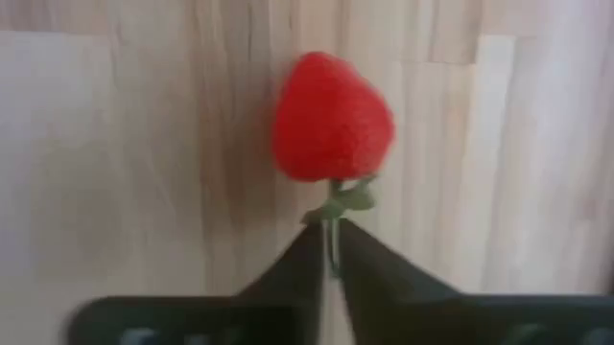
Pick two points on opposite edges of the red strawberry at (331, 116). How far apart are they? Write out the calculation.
Actual size ~ 3.7 cm
Endpoints: (274, 116), (391, 116)
Size in the image = 391 - 274 = 117 px
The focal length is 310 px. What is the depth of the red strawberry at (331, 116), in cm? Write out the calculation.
Depth = focal length * actual size / size in the image = 310 * 3.7 / 117 = 9.8 cm
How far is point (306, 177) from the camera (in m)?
0.099
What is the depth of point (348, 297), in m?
0.086
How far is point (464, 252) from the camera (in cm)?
16.3
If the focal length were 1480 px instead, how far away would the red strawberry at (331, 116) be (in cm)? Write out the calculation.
Depth = focal length * actual size / size in the image = 1480 * 3.7 / 117 = 46.8 cm
